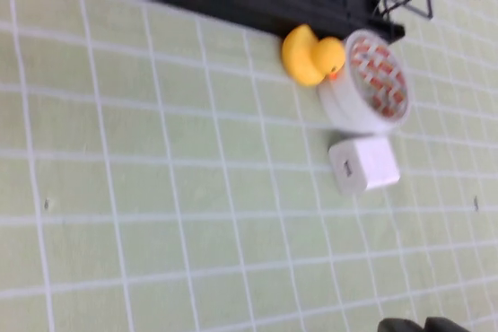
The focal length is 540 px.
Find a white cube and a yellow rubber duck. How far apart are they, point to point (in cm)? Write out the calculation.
White cube: pixel (363, 161), depth ≈ 46.0 cm
Yellow rubber duck: pixel (311, 58), depth ≈ 46.0 cm
Offset in the image plane ≈ 9.8 cm
Depth offset = 46.0 − 46.0 = 0.0 cm
Distance = √(offset in the image plane² + depth offset²) = √(9.8² + 0.0²) = 9.8 cm
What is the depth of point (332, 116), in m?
0.49
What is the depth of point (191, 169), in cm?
38.3
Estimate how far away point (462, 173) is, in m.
0.62
